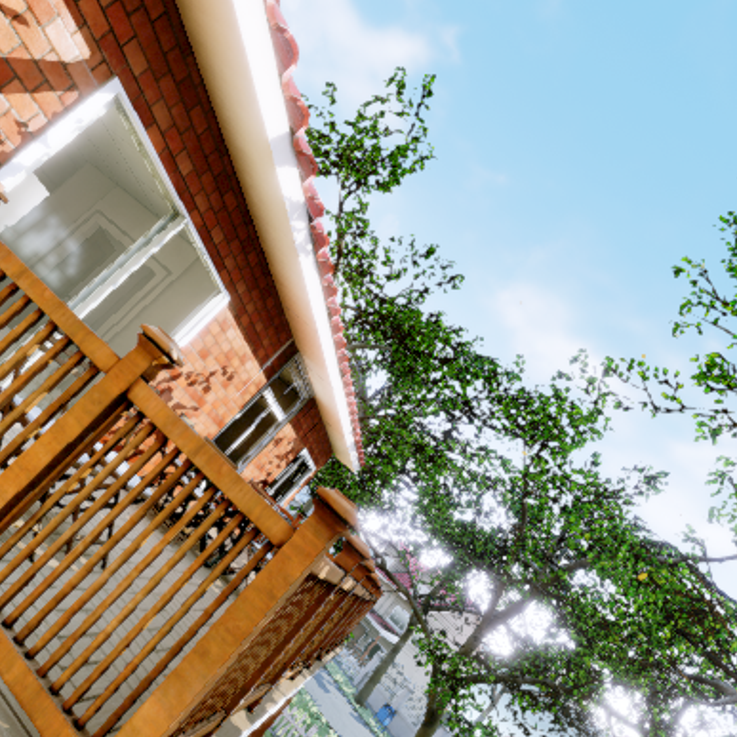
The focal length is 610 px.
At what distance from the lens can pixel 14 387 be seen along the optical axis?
193 centimetres

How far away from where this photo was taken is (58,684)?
5.34 ft

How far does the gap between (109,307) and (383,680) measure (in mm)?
41696

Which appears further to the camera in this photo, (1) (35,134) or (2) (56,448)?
(1) (35,134)

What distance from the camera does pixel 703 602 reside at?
12.6 m

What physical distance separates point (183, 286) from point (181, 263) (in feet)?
1.22

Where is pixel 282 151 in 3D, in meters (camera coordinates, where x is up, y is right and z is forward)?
(1.61, -0.65, 4.36)

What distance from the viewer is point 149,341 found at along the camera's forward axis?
1927mm

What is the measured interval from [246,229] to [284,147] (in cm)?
156

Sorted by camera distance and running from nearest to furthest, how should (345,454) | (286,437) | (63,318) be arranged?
(63,318), (286,437), (345,454)

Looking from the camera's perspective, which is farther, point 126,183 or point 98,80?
point 126,183

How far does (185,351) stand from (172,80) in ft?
9.97

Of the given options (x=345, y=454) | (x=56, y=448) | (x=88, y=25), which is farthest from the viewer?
(x=345, y=454)

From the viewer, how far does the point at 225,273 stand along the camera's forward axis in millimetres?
5965

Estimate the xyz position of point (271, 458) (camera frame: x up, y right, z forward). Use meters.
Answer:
(-1.60, -1.83, 11.10)

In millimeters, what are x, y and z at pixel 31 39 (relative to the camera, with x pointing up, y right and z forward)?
(1763, -1806, 2991)

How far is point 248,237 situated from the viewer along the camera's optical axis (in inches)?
232

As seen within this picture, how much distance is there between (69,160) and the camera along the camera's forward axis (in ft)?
34.6

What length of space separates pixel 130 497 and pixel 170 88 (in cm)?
321

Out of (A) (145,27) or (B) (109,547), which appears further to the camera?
(A) (145,27)

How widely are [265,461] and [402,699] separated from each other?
3223cm

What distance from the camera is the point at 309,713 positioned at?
23.5m

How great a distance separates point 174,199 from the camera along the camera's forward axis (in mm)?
4686
